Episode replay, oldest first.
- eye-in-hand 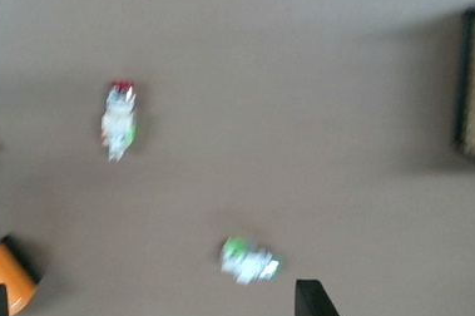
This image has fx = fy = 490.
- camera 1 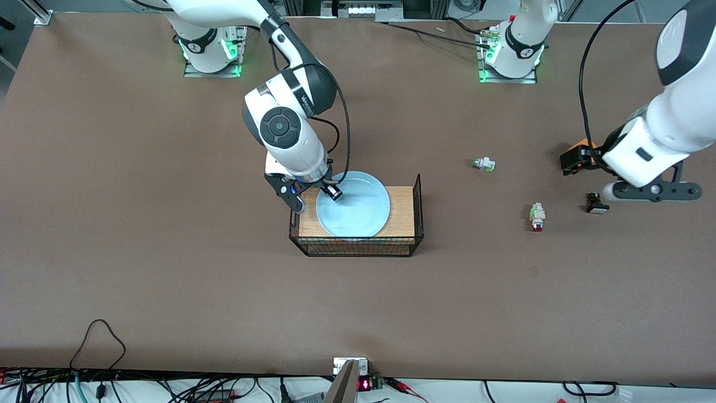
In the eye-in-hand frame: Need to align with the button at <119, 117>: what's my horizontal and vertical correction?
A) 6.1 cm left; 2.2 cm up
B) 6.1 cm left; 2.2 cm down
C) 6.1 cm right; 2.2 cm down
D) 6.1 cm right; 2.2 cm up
A) 6.1 cm left; 2.2 cm up
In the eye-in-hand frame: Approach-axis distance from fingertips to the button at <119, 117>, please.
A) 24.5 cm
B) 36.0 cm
B) 36.0 cm
